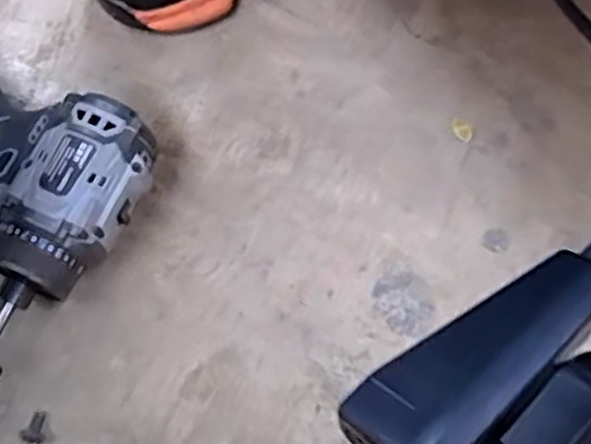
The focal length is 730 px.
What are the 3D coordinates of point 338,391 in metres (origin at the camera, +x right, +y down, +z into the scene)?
(0.021, 0.087, 0.381)

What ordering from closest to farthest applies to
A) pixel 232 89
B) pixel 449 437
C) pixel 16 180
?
pixel 449 437 → pixel 16 180 → pixel 232 89

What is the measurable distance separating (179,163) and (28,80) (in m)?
0.109

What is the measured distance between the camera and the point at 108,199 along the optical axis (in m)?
0.362

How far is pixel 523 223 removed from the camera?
0.419 m

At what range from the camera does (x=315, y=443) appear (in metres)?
0.372

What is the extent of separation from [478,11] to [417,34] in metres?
0.040

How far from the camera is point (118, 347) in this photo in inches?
15.07

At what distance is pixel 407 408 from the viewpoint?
6.70 inches

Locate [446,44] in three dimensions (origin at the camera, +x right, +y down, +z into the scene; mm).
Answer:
(90, -108, 453)

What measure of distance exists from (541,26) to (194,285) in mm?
266

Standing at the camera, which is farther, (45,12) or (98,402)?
(45,12)

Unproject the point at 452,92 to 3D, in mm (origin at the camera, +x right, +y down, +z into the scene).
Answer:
(92, -77, 444)

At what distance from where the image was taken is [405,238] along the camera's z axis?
412 millimetres

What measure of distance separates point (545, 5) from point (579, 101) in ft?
0.213

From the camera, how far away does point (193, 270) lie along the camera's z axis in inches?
15.69

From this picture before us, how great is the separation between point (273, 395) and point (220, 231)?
0.309 ft

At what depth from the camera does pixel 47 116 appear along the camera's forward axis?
375 mm

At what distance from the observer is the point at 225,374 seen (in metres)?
0.381

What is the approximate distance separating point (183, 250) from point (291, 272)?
0.061 meters

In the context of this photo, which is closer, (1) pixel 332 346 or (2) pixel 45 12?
(1) pixel 332 346

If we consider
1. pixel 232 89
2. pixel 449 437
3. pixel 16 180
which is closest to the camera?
pixel 449 437

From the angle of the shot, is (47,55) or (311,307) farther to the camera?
(47,55)
